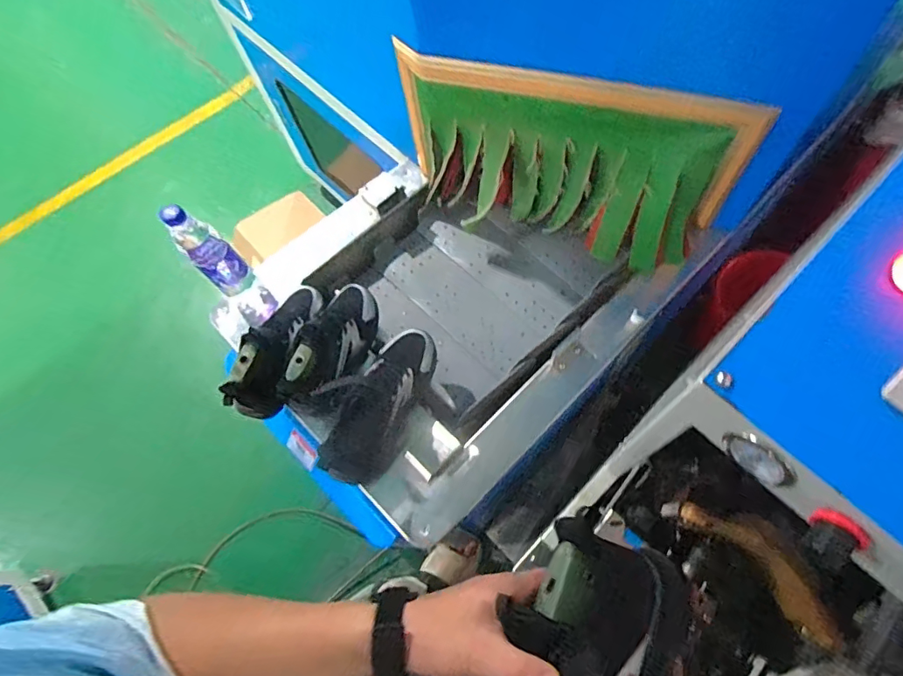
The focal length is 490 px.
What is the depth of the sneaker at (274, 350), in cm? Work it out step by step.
Edges: (307, 286), (248, 417)
True span across the line of sight ≈ 24.5 cm
Span in pixels = sqrt((307 - 248)^2 + (417 - 286)^2) = 144 px
Depth = focal length * true span / span in pixels = 490 * 24.5 / 144 = 83.4 cm
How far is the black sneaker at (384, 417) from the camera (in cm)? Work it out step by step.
Edges: (420, 330), (343, 482)
True span across the line of sight ≈ 28.4 cm
Span in pixels = sqrt((420 - 343)^2 + (482 - 330)^2) = 170 px
Depth = focal length * true span / span in pixels = 490 * 28.4 / 170 = 81.9 cm
